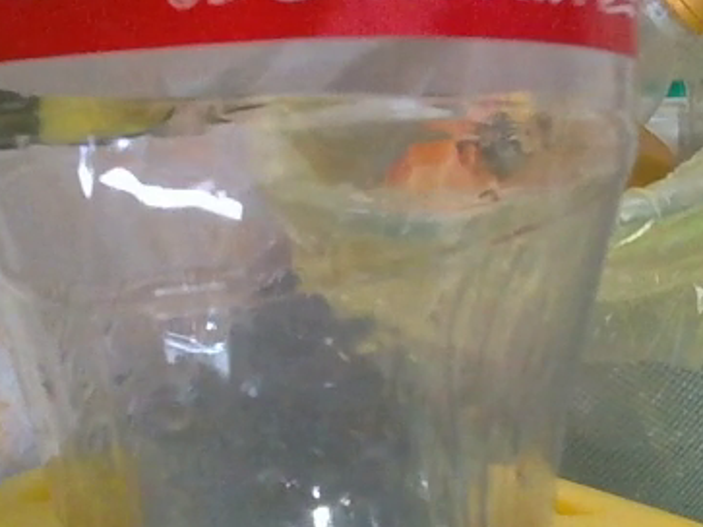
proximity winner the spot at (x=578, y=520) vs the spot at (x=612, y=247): spot at (x=578, y=520)
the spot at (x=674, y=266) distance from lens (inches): 9
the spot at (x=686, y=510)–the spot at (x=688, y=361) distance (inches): 4
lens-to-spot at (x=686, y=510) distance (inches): 14
